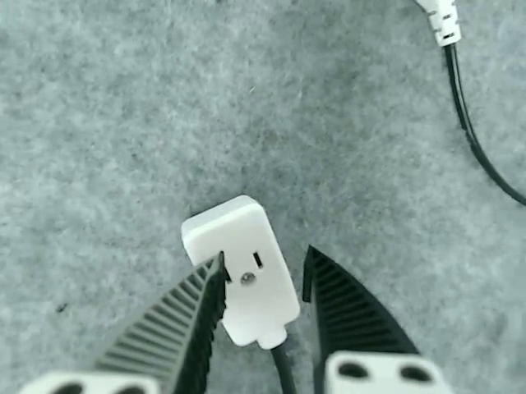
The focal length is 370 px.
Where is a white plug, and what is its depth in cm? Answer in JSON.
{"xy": [234, 229], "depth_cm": 12.1}
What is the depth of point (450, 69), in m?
0.163
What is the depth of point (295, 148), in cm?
15.2
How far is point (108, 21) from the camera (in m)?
0.132
